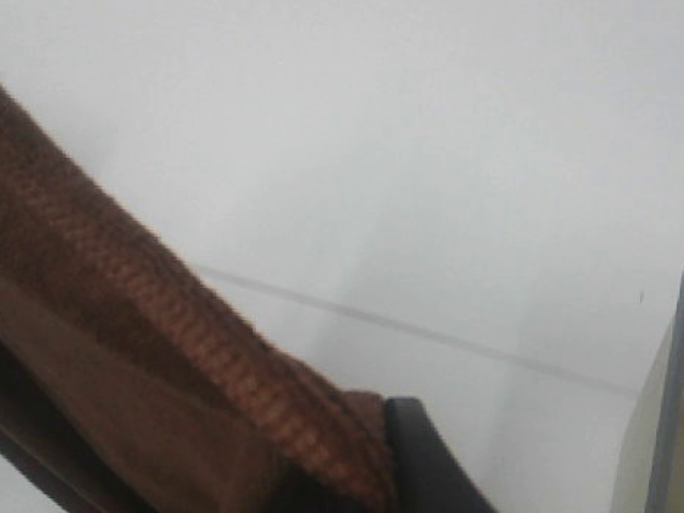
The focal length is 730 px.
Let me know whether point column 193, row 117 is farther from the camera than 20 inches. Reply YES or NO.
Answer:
YES
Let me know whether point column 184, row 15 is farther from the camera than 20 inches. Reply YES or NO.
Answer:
YES
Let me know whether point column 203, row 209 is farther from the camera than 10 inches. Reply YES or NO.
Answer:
YES
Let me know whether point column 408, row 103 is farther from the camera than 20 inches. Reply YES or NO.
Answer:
YES
